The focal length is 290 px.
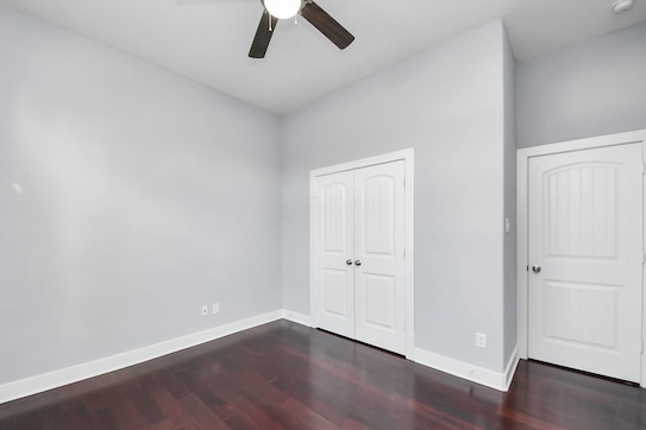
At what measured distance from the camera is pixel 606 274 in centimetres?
254

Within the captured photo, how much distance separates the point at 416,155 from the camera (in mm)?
2853

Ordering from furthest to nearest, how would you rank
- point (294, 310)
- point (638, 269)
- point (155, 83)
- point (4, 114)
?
1. point (294, 310)
2. point (155, 83)
3. point (638, 269)
4. point (4, 114)

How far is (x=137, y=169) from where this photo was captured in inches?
107

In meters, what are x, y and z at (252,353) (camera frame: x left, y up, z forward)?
(0.73, -1.43, 2.83)

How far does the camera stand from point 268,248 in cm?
391

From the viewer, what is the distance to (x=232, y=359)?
270 cm

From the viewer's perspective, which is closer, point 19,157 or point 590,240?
point 19,157

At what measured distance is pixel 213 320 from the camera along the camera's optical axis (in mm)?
3202

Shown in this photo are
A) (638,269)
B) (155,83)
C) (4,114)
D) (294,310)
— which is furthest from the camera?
(294,310)

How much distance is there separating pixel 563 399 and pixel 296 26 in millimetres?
3545

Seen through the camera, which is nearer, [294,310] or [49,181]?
[49,181]

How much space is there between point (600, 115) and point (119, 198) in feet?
14.1

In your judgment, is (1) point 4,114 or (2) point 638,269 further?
(2) point 638,269

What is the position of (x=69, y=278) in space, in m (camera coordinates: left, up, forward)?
(2.13, -0.54, 2.25)

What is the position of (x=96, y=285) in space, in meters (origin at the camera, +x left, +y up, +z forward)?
(2.01, -0.63, 2.39)

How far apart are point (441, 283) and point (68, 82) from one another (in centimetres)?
366

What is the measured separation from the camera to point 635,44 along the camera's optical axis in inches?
99.8

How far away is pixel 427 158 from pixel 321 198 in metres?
1.39

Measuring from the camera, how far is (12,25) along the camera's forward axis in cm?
212

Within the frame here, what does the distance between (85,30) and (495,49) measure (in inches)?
134

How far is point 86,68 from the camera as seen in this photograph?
245 centimetres

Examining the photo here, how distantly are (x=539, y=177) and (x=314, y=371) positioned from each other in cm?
277
